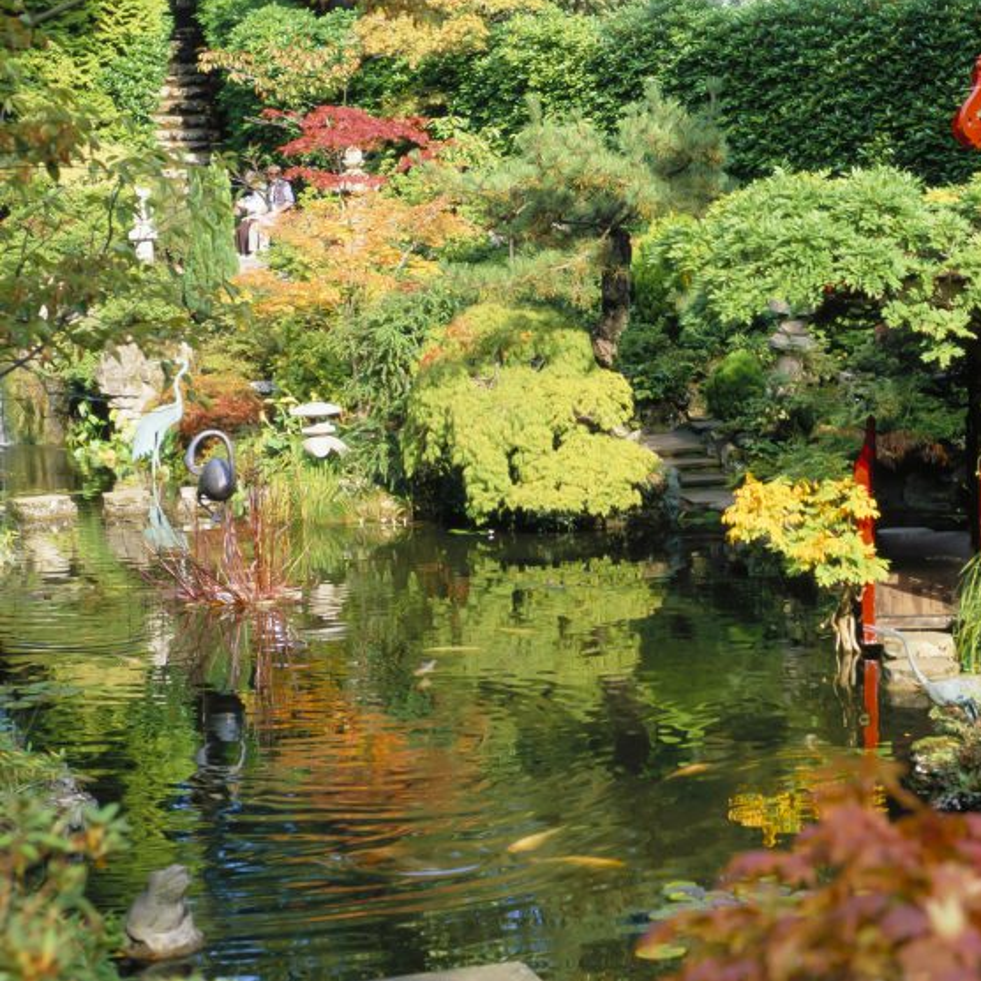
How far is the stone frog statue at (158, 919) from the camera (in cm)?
600.8
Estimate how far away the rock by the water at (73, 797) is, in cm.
724.2
